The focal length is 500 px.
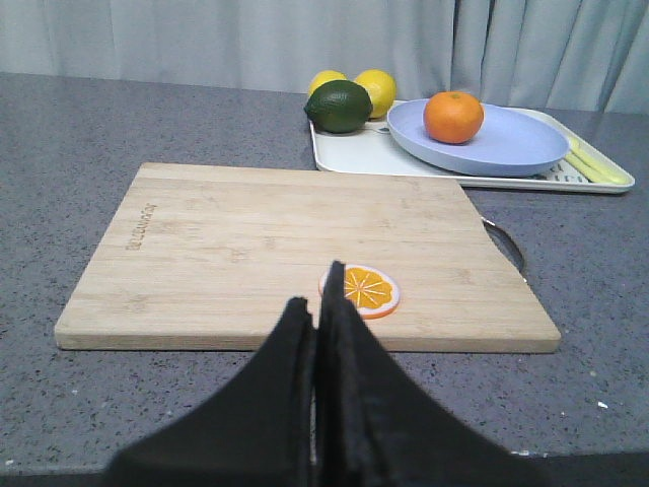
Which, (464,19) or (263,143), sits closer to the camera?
(263,143)

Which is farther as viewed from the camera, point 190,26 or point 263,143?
point 190,26

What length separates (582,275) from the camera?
43.3cm

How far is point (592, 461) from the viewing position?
0.932ft

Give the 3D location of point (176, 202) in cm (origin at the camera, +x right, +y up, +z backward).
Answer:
(-13.2, 1.7, -44.4)

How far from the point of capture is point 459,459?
0.199ft

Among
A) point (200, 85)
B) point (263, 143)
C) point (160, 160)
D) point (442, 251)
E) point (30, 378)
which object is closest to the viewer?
point (30, 378)

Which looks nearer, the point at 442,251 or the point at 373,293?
the point at 373,293

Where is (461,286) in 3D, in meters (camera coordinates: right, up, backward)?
(0.103, -0.050, -0.378)

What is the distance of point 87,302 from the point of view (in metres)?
0.326

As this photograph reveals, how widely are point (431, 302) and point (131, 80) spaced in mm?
627

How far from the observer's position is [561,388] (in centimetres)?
32.1

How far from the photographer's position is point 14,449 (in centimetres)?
25.3

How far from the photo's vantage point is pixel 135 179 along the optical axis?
475 mm

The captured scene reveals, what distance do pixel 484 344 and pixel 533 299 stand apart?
64 millimetres

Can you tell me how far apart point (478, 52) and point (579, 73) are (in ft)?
0.625

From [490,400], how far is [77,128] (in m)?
0.545

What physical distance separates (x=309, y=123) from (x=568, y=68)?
0.458 m

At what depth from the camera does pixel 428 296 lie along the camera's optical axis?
36.3cm

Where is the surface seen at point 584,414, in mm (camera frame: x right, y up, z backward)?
(157, -117, -305)

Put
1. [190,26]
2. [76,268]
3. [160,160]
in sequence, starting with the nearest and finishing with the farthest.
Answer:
[76,268], [160,160], [190,26]

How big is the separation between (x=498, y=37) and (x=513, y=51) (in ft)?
0.125

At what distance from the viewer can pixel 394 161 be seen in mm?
601
